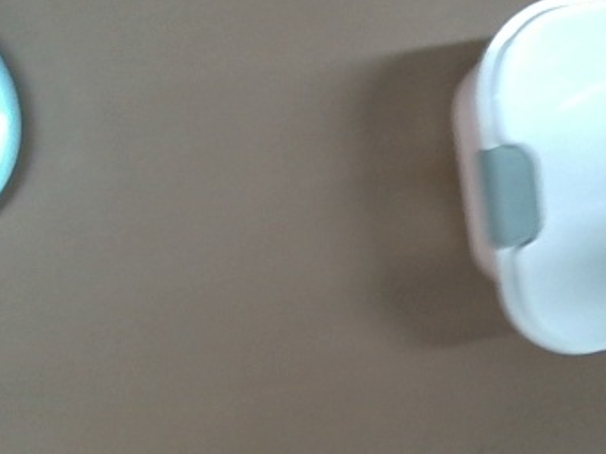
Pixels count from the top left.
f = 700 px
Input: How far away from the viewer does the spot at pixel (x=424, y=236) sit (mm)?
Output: 589
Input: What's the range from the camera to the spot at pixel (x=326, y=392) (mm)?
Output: 597
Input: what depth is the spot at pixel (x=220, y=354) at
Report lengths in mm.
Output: 585
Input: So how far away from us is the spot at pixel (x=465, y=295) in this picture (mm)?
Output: 598
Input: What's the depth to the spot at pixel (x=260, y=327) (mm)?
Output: 585
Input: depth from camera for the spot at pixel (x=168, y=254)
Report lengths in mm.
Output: 572
